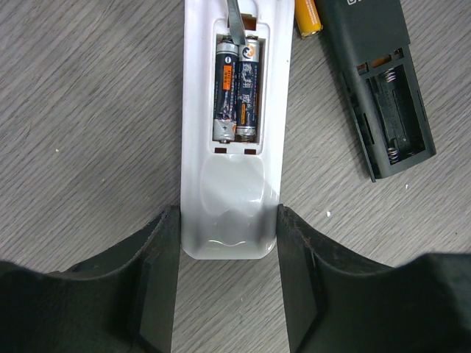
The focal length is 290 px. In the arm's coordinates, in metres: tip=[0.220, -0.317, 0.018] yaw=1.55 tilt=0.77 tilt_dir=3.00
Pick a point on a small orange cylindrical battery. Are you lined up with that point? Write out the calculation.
Small orange cylindrical battery: at (307, 20)
Spot straight below the gripper: (229, 213)
Error right in the image ≈ 0.037 m
Error up in the image ≈ 0.095 m
Image right, in the arm's axes = (cos(yaw), sin(yaw)) = (cos(1.55), sin(1.55)) = (0.021, 1.000)
Image up, in the arm's axes = (-sin(yaw), cos(yaw)) = (-1.000, 0.021)
Move = error right · image right + error up · image up = 0.037 · (0.021, 1.000) + 0.095 · (-1.000, 0.021) = (-0.094, 0.039) m
New position = tip + move = (0.220, -0.317) + (-0.094, 0.039) = (0.126, -0.278) m
Length of the move = √((-0.094)² + 0.039²) = 0.102 m
Lined up (within 0.02 m)? 0.102 ≥ 0.02, so no
